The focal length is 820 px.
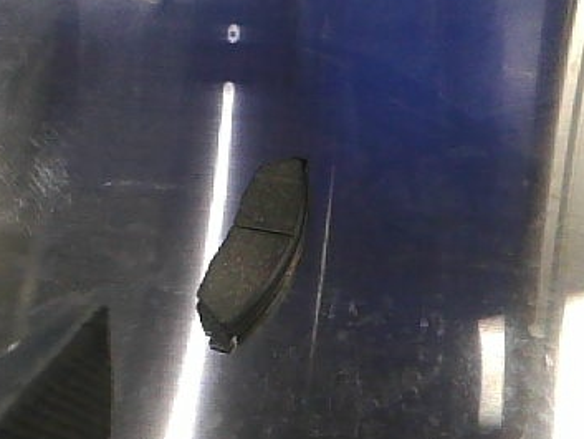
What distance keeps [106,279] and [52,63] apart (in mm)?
175

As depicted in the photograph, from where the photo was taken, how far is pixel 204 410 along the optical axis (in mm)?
379

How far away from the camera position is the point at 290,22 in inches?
21.12

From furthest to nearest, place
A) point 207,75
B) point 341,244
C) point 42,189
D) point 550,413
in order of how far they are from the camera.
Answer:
point 207,75
point 42,189
point 341,244
point 550,413

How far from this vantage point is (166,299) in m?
0.42

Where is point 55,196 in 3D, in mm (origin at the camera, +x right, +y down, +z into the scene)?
(-128, -13, 462)

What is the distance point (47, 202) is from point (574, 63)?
12.57 inches

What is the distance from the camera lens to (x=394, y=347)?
0.39 metres

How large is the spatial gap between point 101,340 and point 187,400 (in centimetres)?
26.7

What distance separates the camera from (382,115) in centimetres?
48.0

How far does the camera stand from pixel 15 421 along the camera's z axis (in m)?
0.10

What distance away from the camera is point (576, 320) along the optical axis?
1.263ft

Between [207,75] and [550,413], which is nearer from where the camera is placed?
[550,413]

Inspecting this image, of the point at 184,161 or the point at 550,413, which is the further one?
the point at 184,161

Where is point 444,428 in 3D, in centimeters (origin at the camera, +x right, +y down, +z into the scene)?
(6.7, 9.1, 36.2)

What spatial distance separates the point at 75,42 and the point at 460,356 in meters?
0.32

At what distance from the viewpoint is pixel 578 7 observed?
51.9 centimetres

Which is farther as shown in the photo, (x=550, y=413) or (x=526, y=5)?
(x=526, y=5)

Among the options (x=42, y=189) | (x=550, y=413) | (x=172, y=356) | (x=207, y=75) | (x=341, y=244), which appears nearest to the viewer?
(x=550, y=413)

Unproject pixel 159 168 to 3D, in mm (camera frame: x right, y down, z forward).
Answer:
(-74, -29, 468)

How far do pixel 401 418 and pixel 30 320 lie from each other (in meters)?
0.18

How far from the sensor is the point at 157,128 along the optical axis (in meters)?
0.49

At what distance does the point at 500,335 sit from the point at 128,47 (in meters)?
0.30
